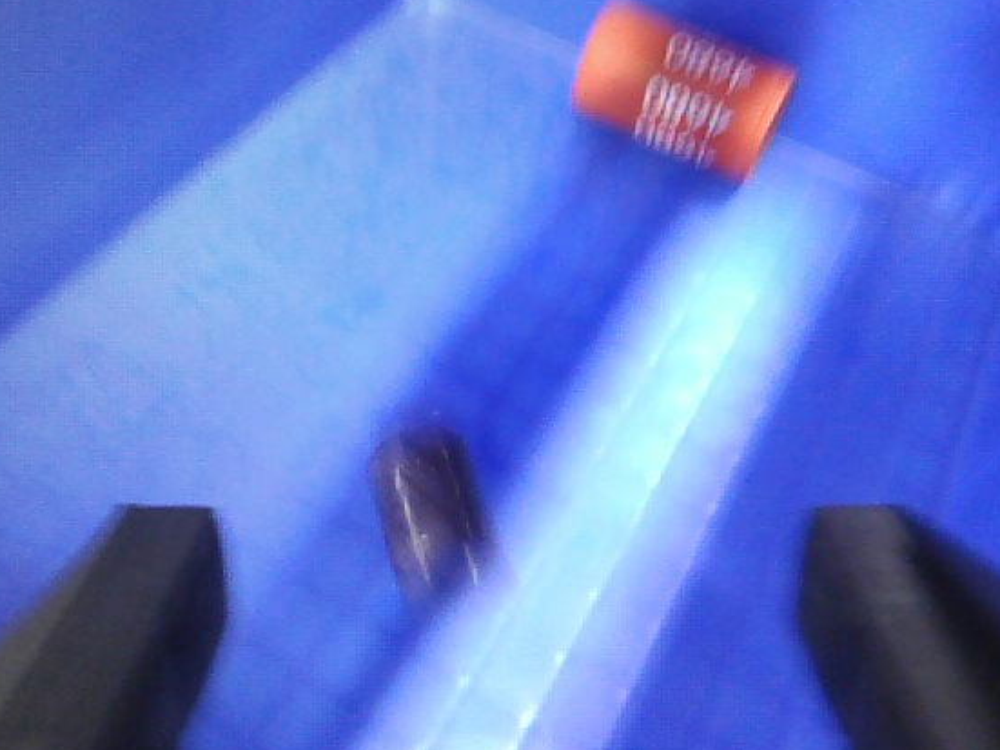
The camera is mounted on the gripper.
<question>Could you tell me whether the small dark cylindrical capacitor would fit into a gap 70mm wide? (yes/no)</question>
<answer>yes</answer>
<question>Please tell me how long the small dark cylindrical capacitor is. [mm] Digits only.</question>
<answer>58</answer>
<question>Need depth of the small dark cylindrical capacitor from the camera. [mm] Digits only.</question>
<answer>290</answer>
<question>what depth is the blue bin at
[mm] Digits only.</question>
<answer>345</answer>
